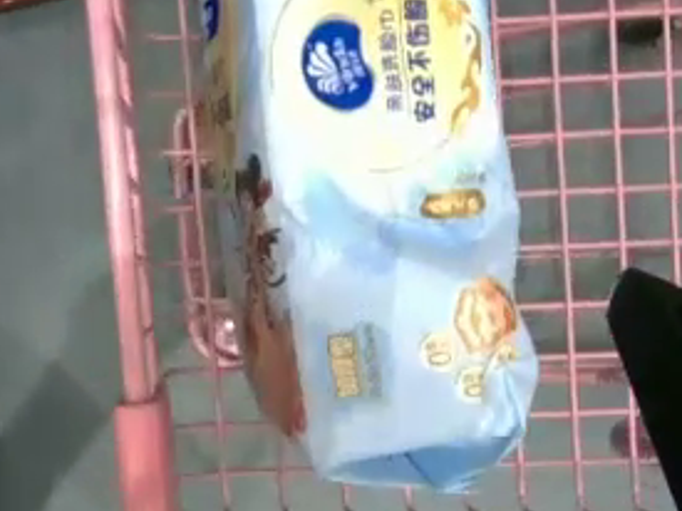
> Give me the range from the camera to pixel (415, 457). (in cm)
23.4 cm
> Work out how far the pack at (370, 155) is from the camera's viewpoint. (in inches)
9.2 in
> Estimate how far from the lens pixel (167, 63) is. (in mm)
904 mm
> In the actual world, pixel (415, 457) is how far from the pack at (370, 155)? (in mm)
87 mm
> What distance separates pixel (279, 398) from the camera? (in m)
0.244 m
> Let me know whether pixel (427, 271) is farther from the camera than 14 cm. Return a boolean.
true
